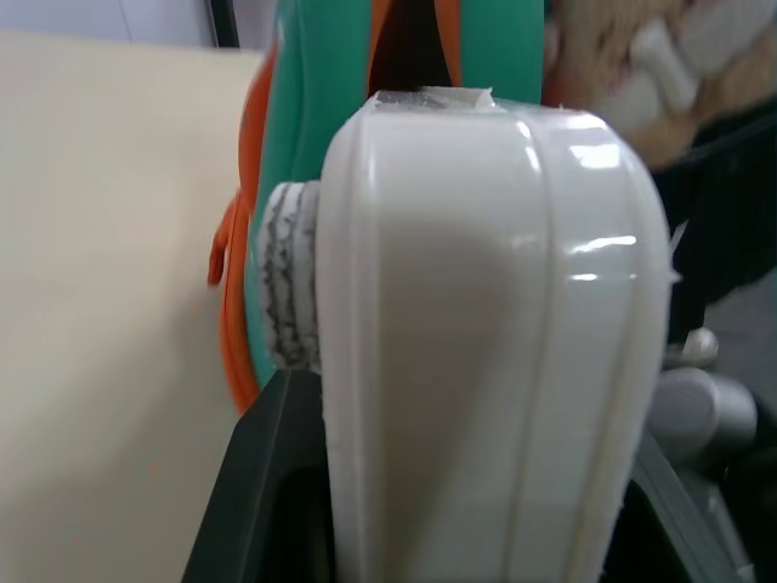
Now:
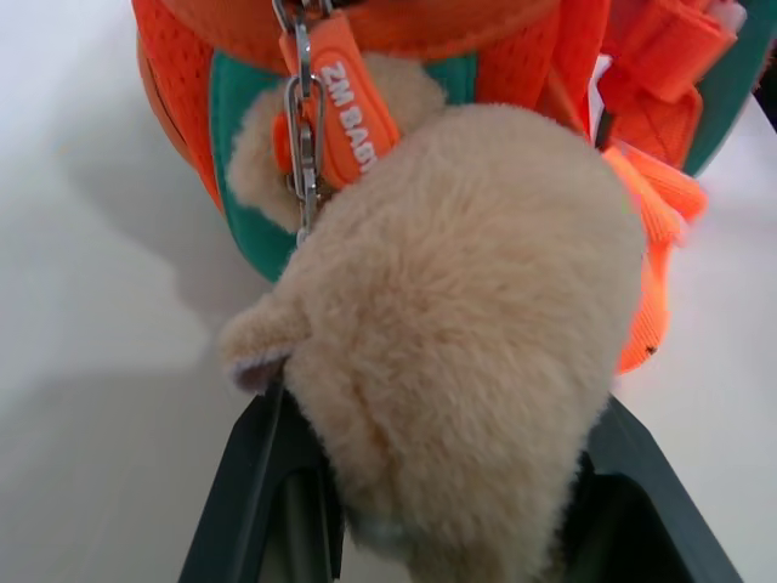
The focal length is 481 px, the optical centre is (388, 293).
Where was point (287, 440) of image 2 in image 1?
on the gripper
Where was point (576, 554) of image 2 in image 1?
out of view
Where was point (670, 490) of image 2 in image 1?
on the gripper
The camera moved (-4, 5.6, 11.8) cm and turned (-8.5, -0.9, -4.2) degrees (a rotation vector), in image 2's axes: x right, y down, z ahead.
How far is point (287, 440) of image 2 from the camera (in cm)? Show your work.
Same point in image 1: it moves with the camera, so can't triangulate
Depth ≈ 6.3 cm
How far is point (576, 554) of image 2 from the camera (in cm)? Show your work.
Same point in image 1: out of view, so can't triangulate
Depth ≈ 6.4 cm
